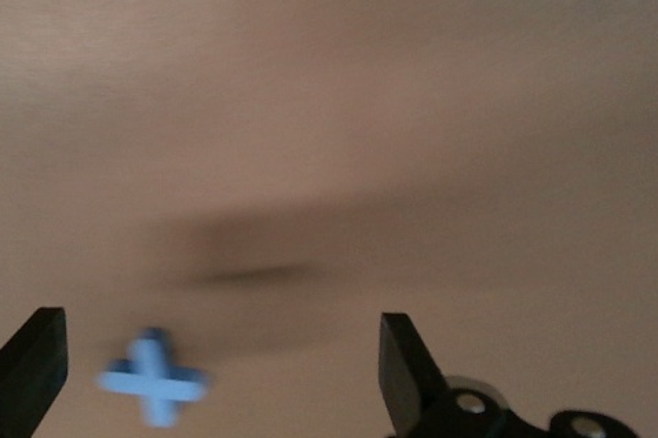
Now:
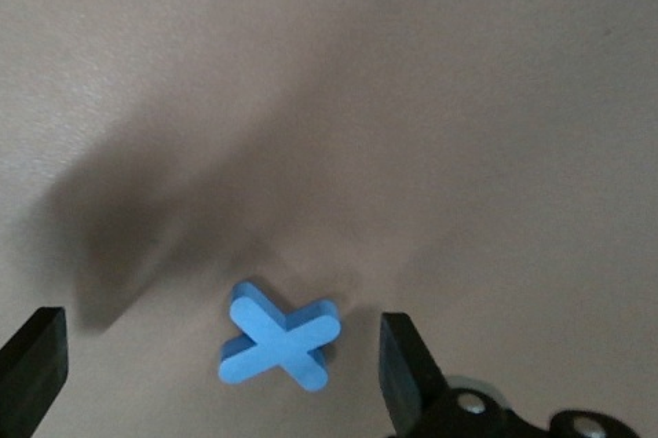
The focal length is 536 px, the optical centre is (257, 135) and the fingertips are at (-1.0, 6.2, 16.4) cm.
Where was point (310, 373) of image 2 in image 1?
[159, 414]
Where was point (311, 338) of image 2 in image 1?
[175, 392]
